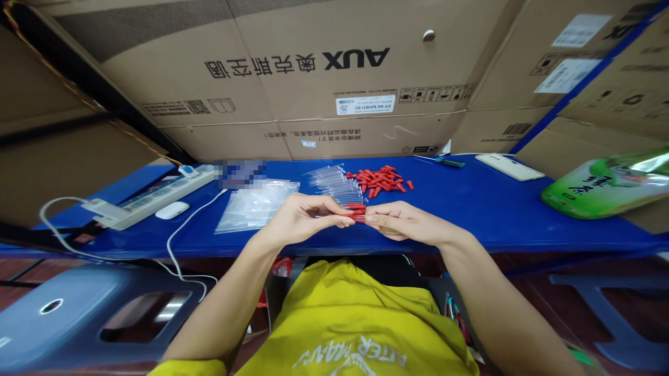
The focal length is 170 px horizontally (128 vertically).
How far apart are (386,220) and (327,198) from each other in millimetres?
95

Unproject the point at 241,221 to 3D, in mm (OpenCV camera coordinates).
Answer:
(-216, 92, 368)

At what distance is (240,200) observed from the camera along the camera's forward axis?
1.353 feet

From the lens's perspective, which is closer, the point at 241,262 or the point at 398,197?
the point at 241,262

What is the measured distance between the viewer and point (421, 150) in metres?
0.562

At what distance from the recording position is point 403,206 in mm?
245

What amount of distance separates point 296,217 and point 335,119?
15.28 inches

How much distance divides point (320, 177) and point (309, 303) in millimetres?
386

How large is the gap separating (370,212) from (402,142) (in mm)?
401

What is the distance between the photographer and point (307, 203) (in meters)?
0.225

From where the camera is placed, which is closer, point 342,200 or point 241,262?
point 241,262

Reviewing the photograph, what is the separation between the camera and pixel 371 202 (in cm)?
40.9

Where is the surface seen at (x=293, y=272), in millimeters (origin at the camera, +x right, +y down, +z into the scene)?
(-159, 380, 580)

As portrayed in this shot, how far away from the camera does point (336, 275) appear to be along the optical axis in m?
0.400

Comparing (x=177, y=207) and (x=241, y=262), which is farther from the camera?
(x=177, y=207)

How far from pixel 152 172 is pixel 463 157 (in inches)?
40.06

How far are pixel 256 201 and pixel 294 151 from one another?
0.263m

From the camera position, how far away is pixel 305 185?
1.519ft

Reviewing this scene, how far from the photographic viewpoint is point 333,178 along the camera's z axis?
18.83 inches

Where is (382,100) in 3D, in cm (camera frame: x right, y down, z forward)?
(10.6, -29.2, 41.0)

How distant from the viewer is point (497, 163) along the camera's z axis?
51.4 cm
